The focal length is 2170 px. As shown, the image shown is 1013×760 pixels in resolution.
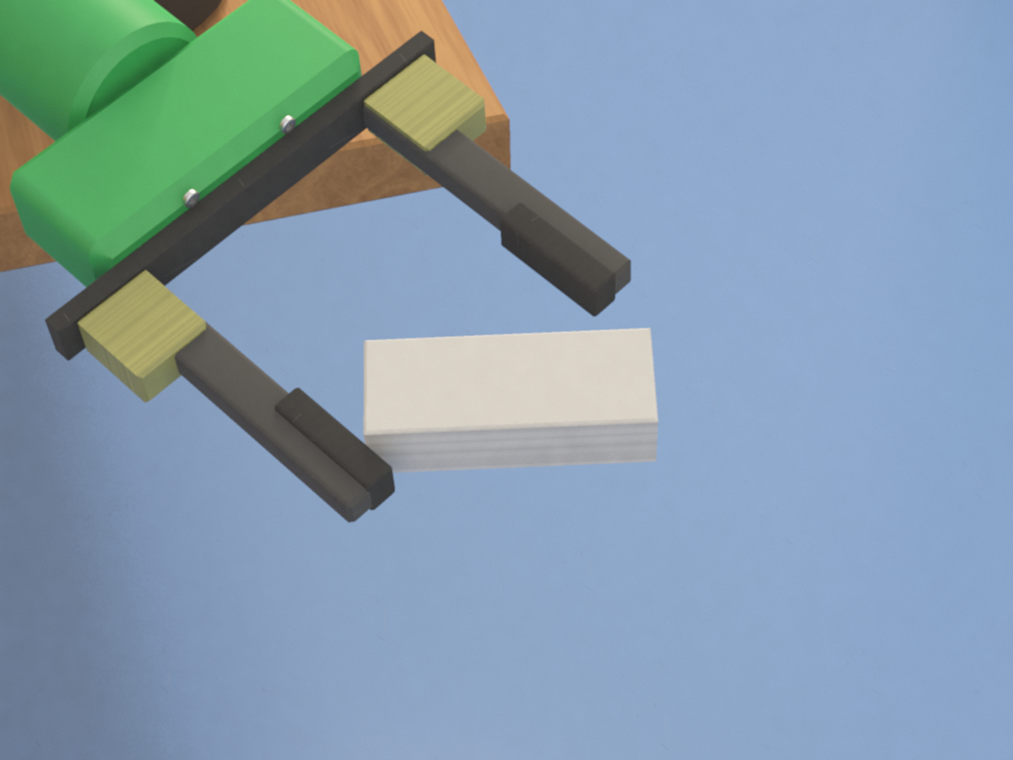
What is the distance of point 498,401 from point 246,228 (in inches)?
61.58

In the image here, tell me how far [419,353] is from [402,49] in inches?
4.05

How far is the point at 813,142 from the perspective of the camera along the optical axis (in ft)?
7.093

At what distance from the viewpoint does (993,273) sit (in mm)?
1994

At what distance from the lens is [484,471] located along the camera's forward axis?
180.0cm

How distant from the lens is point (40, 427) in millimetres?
1852

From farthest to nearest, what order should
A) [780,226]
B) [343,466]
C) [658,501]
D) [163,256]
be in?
[780,226] > [658,501] > [163,256] > [343,466]

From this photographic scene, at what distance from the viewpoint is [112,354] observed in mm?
545

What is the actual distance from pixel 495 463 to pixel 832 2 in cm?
191.3

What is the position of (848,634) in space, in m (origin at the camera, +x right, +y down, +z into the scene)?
(0.261, 0.194, 1.654)

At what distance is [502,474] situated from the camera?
1.798 m

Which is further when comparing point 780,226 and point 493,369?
point 780,226

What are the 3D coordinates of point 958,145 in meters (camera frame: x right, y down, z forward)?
(0.448, -0.232, 2.153)

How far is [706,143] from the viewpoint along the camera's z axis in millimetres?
2163

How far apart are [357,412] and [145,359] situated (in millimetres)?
1317

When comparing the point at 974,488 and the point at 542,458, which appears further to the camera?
the point at 974,488

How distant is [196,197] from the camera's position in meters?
0.567
